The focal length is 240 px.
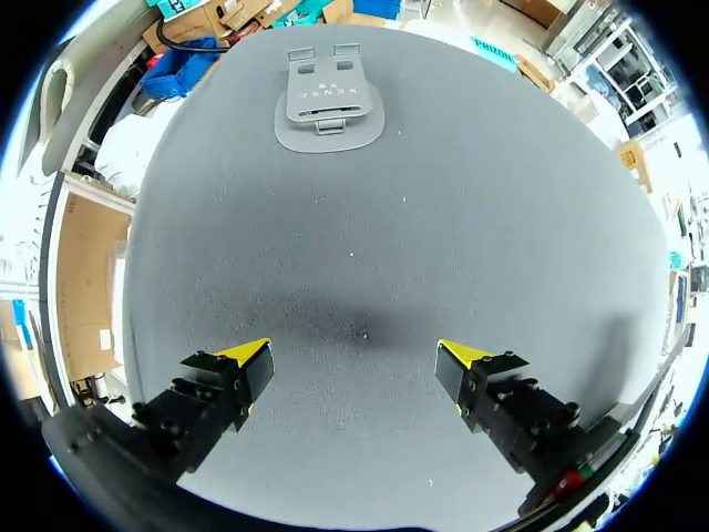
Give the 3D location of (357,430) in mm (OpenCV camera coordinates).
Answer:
(0, 115, 128)

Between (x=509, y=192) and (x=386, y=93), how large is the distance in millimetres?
126

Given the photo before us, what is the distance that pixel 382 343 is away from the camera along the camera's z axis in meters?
0.135

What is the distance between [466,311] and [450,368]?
6.7 cm

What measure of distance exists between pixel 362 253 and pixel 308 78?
0.140m

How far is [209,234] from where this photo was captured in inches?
5.38

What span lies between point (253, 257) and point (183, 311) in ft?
0.230

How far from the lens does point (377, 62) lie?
15.9 centimetres

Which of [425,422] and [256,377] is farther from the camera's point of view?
[425,422]

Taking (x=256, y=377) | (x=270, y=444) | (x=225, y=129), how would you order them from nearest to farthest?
(x=256, y=377), (x=270, y=444), (x=225, y=129)

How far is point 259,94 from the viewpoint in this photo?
0.492 ft

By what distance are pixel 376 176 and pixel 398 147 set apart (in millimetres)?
29

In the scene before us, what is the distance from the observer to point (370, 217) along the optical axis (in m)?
0.143

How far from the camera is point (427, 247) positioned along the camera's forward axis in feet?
0.467

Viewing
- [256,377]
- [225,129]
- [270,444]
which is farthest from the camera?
[225,129]

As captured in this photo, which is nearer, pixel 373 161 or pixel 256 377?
pixel 256 377

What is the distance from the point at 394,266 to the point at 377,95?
5.35 inches

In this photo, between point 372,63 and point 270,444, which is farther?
point 372,63

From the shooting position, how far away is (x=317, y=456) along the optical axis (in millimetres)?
124

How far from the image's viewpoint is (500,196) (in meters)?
0.149

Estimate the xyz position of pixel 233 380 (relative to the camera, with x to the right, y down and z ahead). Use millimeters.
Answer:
(-42, 41, 64)

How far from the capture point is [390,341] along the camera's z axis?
13.5cm

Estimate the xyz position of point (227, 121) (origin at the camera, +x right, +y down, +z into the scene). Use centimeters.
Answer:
(-10.5, -11.4, 14.5)
